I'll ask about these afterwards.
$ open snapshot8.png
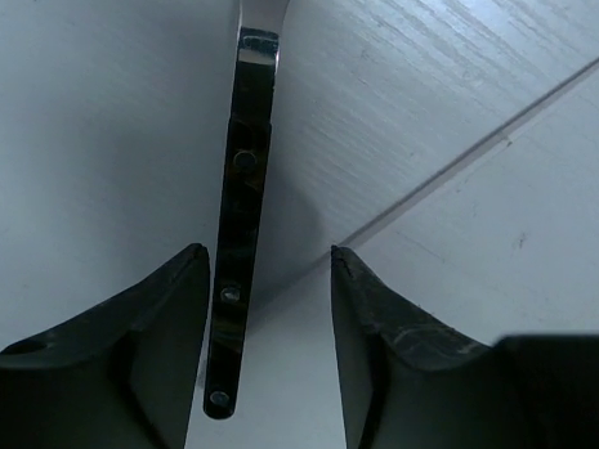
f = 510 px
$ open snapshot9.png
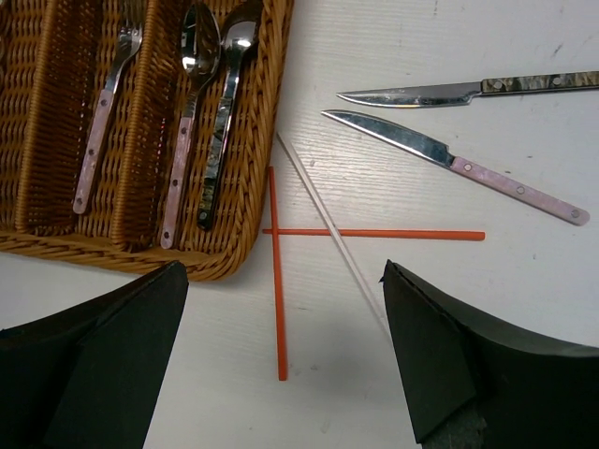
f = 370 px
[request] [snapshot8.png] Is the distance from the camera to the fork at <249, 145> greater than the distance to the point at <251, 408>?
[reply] nope
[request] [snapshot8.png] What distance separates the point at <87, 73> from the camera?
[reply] Looks like 14.2 centimetres.
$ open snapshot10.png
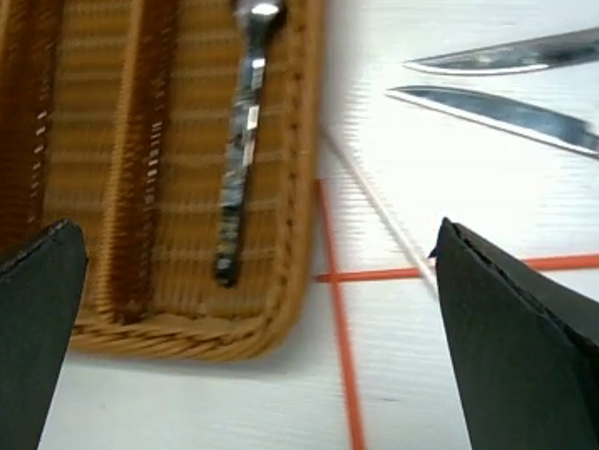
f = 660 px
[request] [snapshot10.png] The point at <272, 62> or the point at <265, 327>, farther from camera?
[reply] That's the point at <272, 62>.
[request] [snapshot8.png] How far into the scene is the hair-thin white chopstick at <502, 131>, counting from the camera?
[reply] 15.3 centimetres.
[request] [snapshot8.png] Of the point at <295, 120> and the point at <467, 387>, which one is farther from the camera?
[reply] The point at <295, 120>, I'd say.
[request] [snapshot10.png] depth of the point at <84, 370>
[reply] Somewhere near 40.6 centimetres.
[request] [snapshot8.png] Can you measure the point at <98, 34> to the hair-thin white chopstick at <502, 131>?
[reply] Roughly 12.1 centimetres.
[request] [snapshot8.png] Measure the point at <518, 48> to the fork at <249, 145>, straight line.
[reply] About 8.1 centimetres.
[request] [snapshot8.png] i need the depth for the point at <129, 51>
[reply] Looks like 13.9 centimetres.
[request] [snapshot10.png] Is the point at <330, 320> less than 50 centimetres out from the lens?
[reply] yep
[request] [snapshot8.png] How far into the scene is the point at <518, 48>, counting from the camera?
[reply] That's 14.1 centimetres.
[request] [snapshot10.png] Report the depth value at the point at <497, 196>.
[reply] 36.8 centimetres, roughly.
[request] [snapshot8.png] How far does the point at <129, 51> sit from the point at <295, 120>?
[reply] About 5.1 centimetres, straight-line.
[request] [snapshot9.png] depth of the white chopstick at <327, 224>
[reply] Somewhere near 32.0 centimetres.
